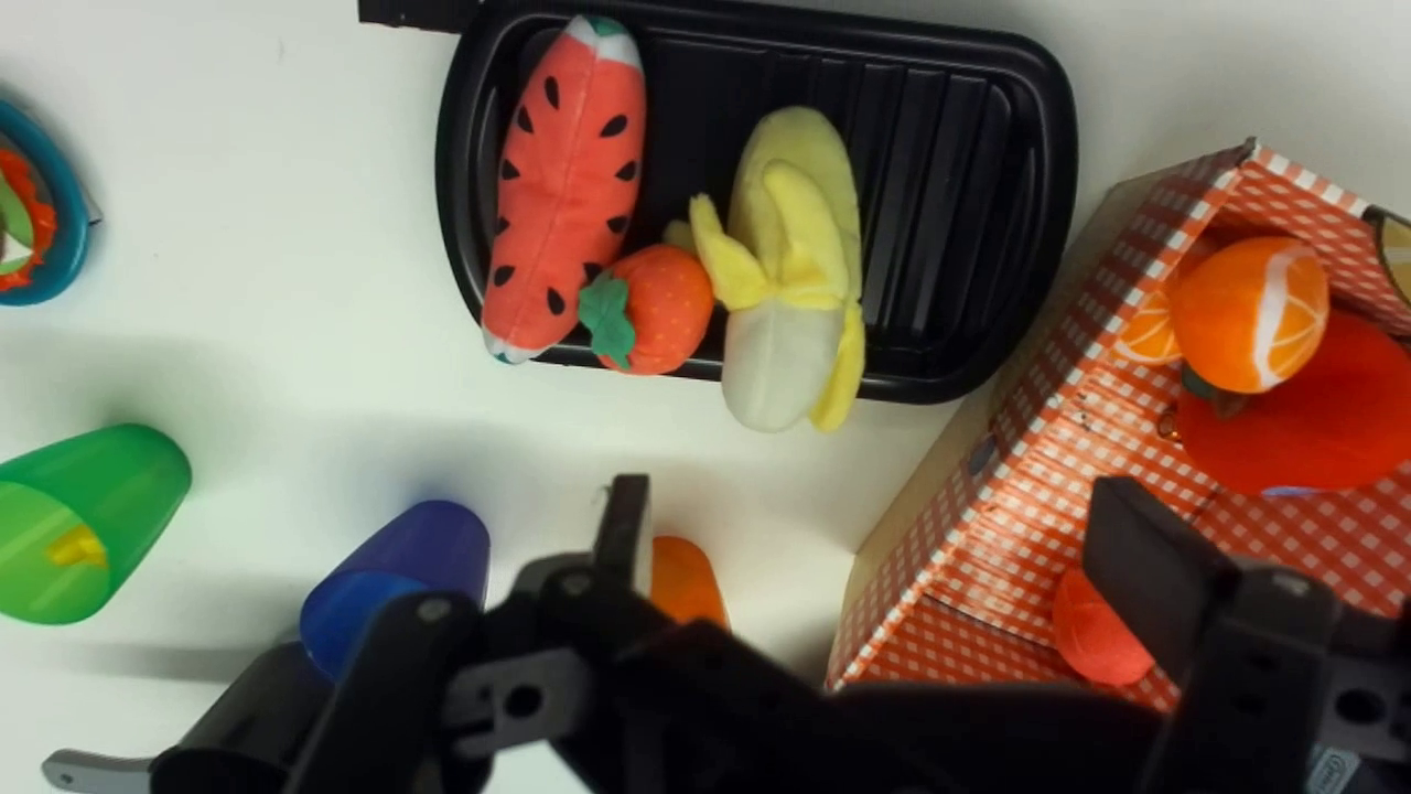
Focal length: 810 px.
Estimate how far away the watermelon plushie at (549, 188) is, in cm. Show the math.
Actual span ≈ 5.5 cm
Edge pixels: (497, 182), (635, 200)
Apparent span = √((635 - 497)² + (200 - 182)²) = 139 px
Depth = focal length × actual span / apparent span = 810 × 5.5 / 139 = 32.1 cm
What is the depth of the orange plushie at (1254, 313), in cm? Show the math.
Actual span ≈ 5.2 cm
Edge pixels: (1219, 250), (1289, 377)
Apparent span = √((1289 - 1219)² + (377 - 250)²) = 145 px
Depth = focal length × actual span / apparent span = 810 × 5.2 / 145 = 29.0 cm
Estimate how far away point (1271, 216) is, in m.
0.28
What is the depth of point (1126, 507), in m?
0.14
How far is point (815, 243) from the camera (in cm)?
29.0
